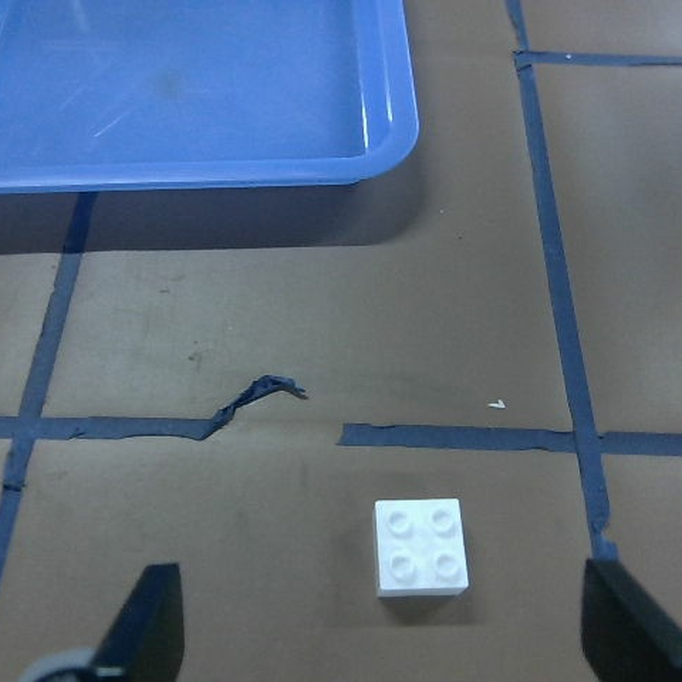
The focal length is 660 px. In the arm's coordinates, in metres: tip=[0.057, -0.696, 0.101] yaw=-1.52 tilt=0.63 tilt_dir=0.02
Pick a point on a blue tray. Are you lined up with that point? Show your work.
Blue tray: at (31, 95)
Going straight down, the gripper lands at: (359, 634)
Offset right in the image ≈ -0.180 m
Offset up in the image ≈ 0.286 m
Image right, in the arm's axes = (cos(yaw), sin(yaw)) = (cos(-1.52), sin(-1.52)) = (0.051, -0.999)
Image up, in the arm's axes = (-sin(yaw), cos(yaw)) = (0.999, 0.051)
Move = offset right × image right + offset up × image up = -0.180 × (0.051, -0.999) + 0.286 × (0.999, 0.051) = (0.277, 0.194) m
New position = tip + move = (0.057, -0.696) + (0.277, 0.194) = (0.334, -0.502) m
Length of the move = √(0.277² + 0.194²) = 0.338 m
Lined up (within 0.02 m)? 0.338 ≥ 0.02, so no
